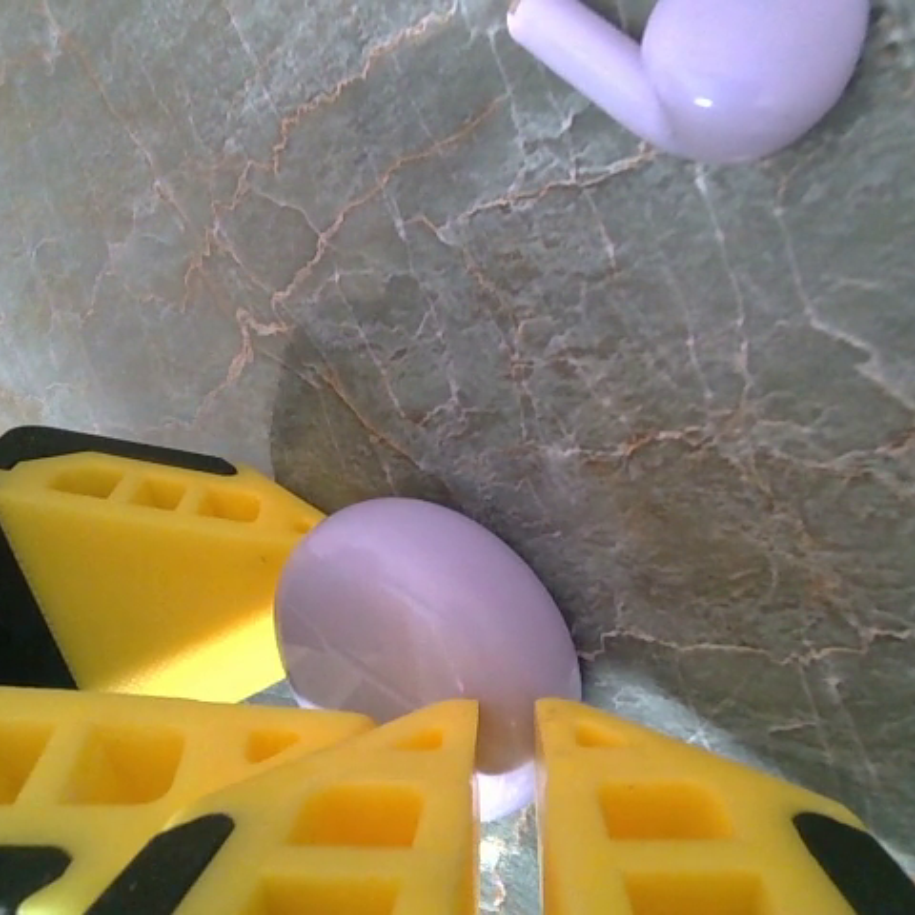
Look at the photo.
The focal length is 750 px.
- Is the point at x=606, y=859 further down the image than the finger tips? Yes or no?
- Yes.
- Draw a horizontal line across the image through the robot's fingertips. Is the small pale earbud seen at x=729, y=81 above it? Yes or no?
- Yes.
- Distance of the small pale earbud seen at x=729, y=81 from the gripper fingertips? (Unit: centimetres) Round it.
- Roughly 8 centimetres.
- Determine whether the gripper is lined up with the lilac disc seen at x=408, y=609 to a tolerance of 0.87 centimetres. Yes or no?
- No.
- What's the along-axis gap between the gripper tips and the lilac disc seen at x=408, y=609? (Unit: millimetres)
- 6 millimetres from the fingertips.
